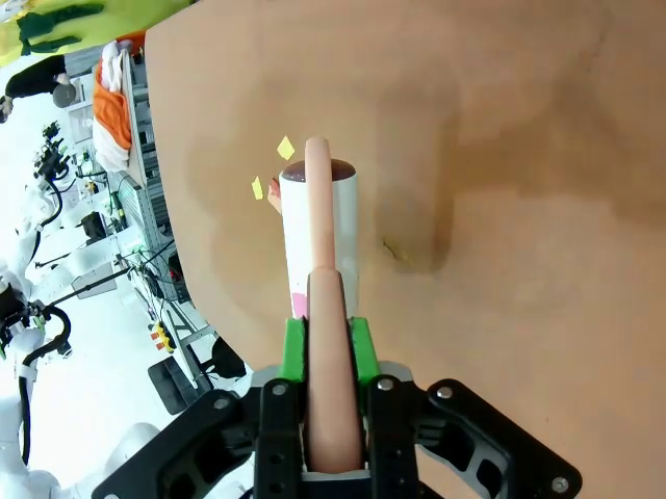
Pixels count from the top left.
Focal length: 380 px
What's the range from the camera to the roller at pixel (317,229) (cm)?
16.9 centimetres from the camera.
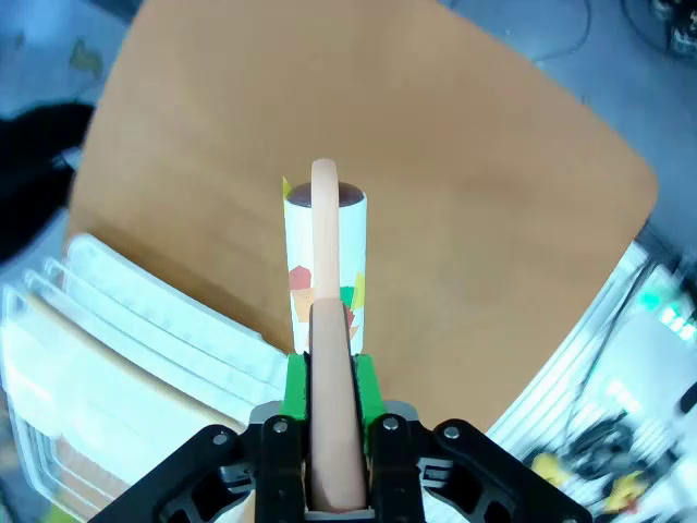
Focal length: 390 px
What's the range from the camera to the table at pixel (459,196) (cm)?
36.2 centimetres from the camera.
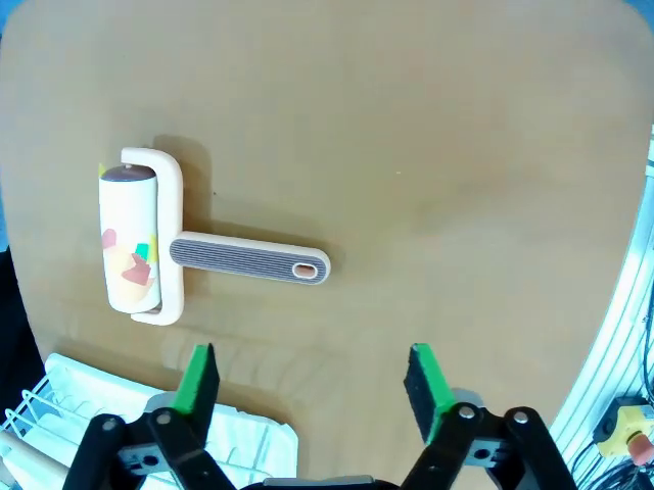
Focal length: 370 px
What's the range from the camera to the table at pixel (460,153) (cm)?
22.3 centimetres from the camera.
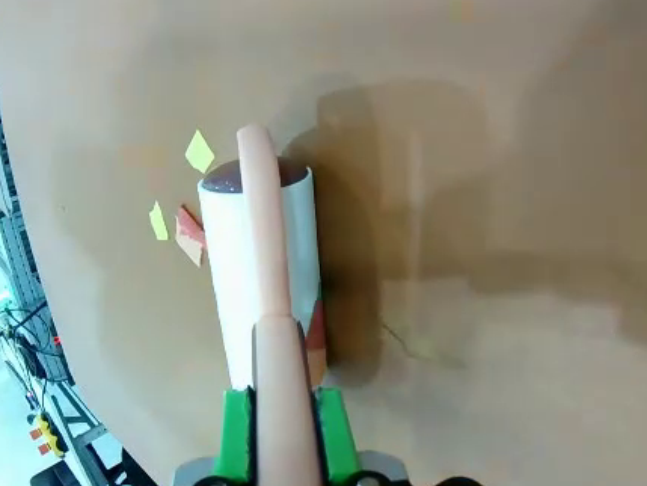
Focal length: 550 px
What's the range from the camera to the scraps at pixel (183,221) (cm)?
30.6 centimetres from the camera.
